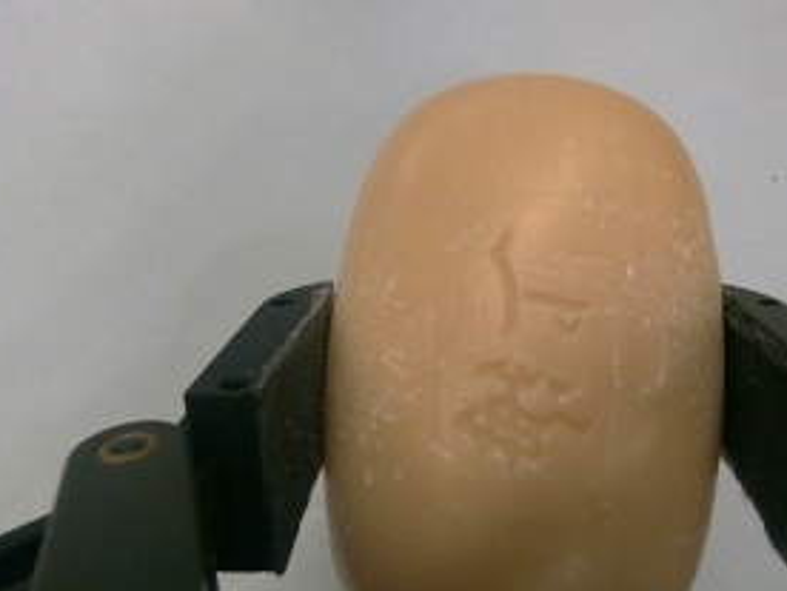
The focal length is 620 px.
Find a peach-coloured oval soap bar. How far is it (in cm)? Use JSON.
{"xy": [526, 349], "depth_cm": 7.9}
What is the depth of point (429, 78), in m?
0.178
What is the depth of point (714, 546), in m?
0.155
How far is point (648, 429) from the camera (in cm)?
8.2
